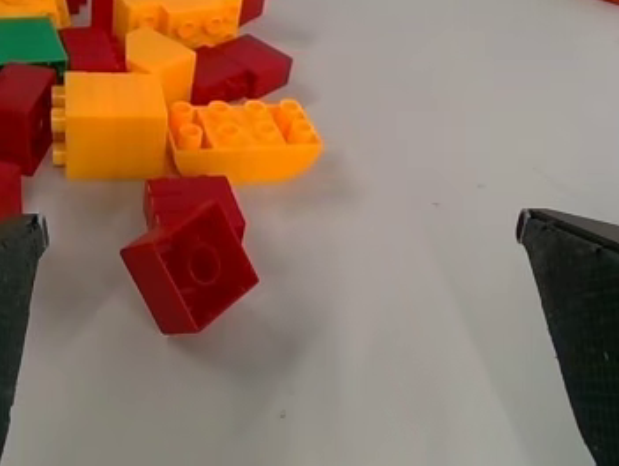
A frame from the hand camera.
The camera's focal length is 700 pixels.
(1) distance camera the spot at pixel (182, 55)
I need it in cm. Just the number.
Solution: 28.3
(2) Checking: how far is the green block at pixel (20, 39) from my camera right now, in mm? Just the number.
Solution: 269
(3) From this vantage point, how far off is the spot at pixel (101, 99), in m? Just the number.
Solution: 0.249
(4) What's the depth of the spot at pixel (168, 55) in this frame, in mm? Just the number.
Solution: 281
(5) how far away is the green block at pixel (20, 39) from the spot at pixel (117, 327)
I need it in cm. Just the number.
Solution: 13.3
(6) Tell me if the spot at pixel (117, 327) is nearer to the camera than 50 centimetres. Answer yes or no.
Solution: yes
